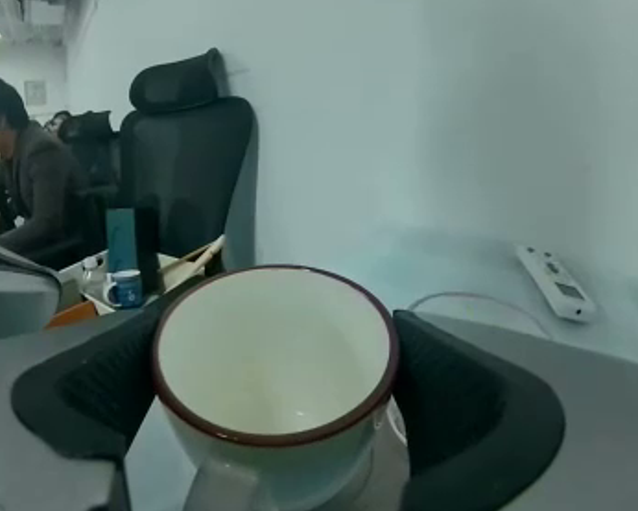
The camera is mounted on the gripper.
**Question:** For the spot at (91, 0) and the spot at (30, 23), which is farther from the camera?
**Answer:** the spot at (30, 23)

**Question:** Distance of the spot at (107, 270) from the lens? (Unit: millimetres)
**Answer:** 682 mm

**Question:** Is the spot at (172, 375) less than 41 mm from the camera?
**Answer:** no

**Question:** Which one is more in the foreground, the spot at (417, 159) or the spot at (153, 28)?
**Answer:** the spot at (417, 159)

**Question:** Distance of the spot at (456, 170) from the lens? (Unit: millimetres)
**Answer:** 380 mm

